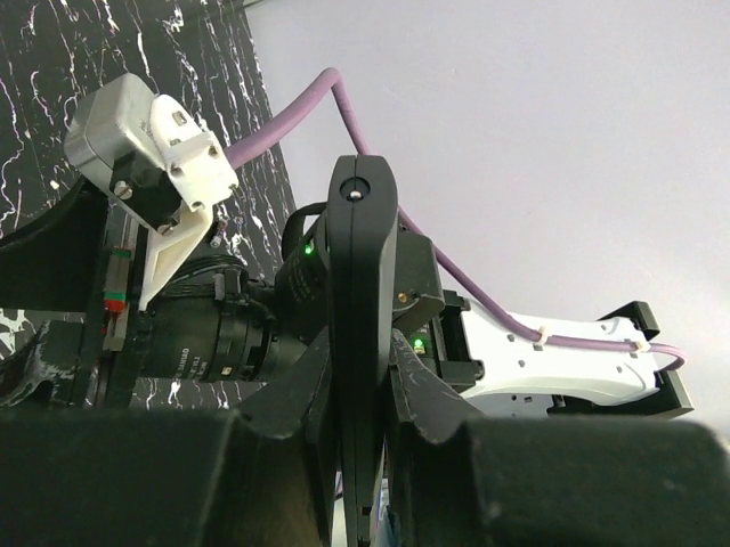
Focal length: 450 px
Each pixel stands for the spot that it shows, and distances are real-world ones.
**what is distance between the spot at x=407, y=82 and the spot at x=694, y=133**
~19.3 in

**what is distance between the spot at x=31, y=162 and the spot at x=641, y=40**
~34.4 in

**what is distance between the spot at x=694, y=253 and the spot at x=193, y=401**
~31.9 in

**How far back from the lens is the spot at x=641, y=40?**
~28.9 in

**Okay, the spot at x=31, y=162 versus the spot at x=694, y=253: which one's closer to the camera?**
the spot at x=31, y=162

